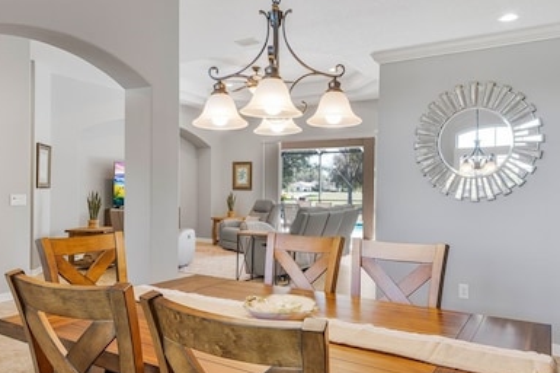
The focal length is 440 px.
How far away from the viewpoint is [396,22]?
11.9 ft

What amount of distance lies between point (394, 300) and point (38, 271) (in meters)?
5.00

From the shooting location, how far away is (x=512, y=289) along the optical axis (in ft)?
12.1

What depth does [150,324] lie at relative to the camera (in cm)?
99

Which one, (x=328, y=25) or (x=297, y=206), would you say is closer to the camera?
(x=328, y=25)

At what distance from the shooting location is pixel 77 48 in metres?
2.82

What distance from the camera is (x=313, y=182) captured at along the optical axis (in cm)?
920

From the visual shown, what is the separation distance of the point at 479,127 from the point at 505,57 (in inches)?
24.4

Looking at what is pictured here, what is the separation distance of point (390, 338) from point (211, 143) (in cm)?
870

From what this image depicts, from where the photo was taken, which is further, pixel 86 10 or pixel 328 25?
pixel 328 25

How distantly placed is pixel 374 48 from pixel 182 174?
253 inches

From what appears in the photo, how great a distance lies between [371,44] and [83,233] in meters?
4.31

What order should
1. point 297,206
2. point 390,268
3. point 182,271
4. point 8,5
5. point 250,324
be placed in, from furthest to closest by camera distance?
point 297,206 > point 182,271 > point 390,268 > point 8,5 > point 250,324

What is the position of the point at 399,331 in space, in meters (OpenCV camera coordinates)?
(0.42, 0.51, 1.56)

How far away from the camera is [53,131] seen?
20.9 feet

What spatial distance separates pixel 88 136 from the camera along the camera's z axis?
7.12m

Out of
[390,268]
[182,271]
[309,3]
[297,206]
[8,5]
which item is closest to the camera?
[8,5]

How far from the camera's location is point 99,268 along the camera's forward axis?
2312mm

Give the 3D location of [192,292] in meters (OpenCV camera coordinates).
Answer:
(-0.42, 0.51, 2.16)

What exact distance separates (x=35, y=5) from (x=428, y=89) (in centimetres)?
316

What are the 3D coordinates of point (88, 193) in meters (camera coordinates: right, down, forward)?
(-3.05, 0.11, 7.17)

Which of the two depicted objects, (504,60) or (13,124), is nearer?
(504,60)

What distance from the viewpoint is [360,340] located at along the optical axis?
4.77ft
